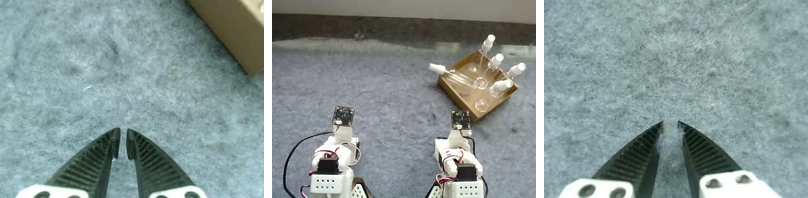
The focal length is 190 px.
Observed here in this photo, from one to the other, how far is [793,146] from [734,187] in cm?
7.7

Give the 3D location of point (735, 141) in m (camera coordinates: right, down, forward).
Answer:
(0.040, 0.028, 0.126)

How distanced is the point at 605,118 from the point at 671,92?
5.2 cm

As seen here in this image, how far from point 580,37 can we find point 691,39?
8.3 cm

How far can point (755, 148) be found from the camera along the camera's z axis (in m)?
0.124

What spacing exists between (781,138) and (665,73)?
0.293ft

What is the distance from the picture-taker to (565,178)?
0.135 meters

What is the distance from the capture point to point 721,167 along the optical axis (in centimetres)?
8.5

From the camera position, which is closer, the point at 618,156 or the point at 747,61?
the point at 618,156

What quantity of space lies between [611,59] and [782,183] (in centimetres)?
14.5

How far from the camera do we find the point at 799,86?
12.4 cm

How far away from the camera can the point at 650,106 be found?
0.435 feet

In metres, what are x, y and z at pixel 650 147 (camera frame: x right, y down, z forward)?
(-0.015, 0.028, 0.106)

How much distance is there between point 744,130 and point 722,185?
0.064m

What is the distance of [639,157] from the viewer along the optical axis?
0.312 feet

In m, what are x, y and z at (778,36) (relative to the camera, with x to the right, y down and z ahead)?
(0.069, -0.043, 0.127)

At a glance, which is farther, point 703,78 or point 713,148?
point 703,78

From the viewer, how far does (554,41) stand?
0.467ft

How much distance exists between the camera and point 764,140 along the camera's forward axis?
124mm

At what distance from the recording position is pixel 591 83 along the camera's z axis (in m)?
0.138
